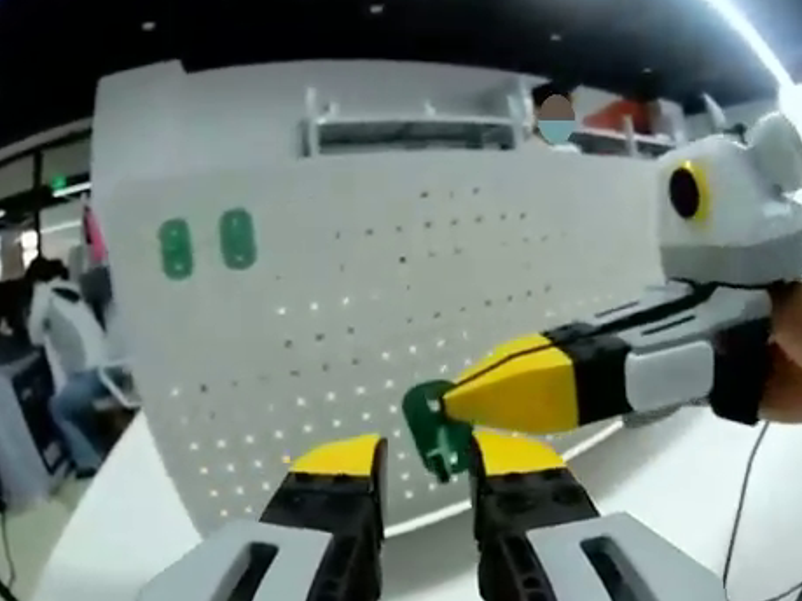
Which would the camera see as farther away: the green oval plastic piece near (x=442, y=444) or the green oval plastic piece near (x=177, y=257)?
My answer is the green oval plastic piece near (x=177, y=257).
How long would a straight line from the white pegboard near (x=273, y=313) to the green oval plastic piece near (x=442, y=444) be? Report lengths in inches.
Roughly 7.5 in.
